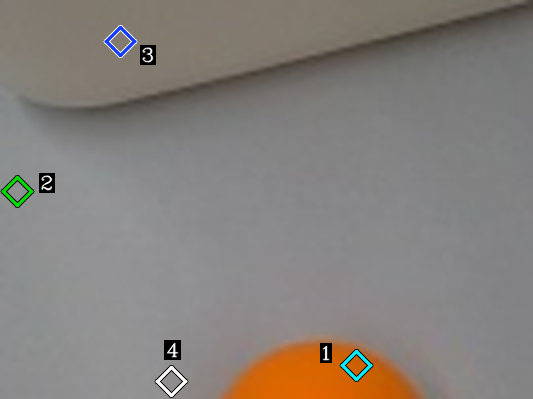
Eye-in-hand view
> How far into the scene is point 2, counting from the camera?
The photo places point 2 at a depth of 8.4 inches.
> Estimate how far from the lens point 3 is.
Measured from the camera, point 3 is 7.7 inches away.
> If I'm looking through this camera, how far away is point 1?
From the viewpoint of this photo, point 1 is 5.7 inches away.
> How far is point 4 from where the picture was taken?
In this image, the depth of point 4 is roughly 7.1 inches.
